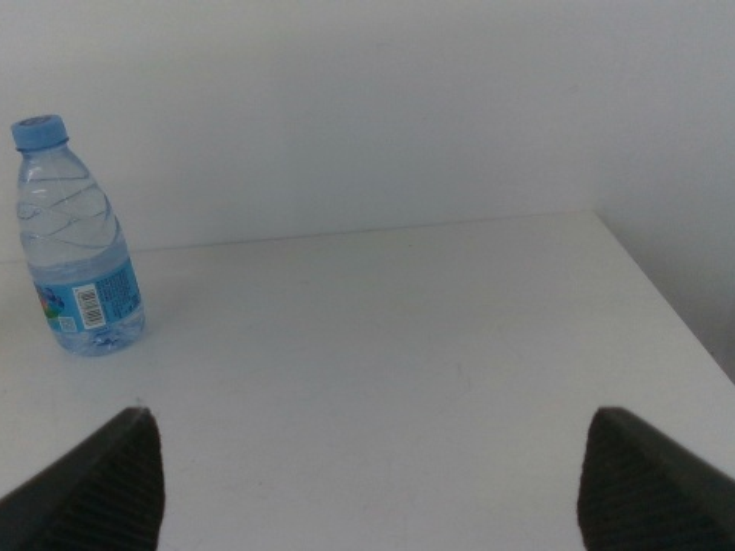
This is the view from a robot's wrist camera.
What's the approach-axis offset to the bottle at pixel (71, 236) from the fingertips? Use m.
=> 0.34 m.
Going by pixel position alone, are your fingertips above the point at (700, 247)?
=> No.
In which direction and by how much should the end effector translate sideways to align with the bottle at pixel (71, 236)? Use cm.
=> 18 cm to the left.
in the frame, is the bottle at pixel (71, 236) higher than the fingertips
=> Yes.
